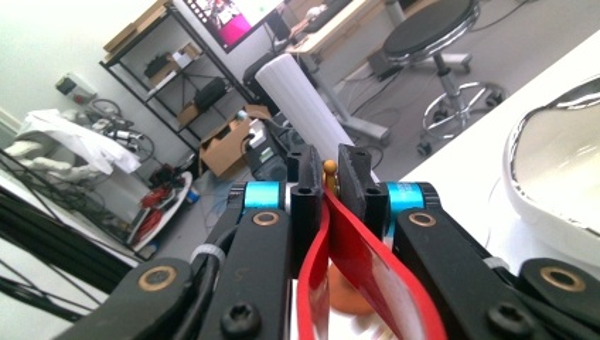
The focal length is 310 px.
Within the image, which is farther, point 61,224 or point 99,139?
point 99,139

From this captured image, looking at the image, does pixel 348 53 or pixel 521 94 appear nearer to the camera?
pixel 521 94

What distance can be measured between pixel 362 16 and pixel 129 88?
6.562ft

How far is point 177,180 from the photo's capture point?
2794 millimetres

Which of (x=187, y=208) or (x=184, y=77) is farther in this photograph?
(x=184, y=77)

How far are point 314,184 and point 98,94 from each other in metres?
3.29

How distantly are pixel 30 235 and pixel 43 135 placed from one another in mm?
1756

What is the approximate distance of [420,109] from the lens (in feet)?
5.14

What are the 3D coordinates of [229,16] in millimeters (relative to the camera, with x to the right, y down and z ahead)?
(-322, -710, 1423)

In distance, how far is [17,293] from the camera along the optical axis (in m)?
0.81

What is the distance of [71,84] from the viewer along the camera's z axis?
2658 millimetres

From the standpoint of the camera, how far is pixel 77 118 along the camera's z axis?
260.6 centimetres

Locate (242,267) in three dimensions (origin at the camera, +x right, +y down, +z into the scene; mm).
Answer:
(-10, 18, 57)

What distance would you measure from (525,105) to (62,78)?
330.5 centimetres

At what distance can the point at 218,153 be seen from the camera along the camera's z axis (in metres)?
2.35

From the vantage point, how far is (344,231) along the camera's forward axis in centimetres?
8.2

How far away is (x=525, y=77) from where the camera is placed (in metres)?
1.28
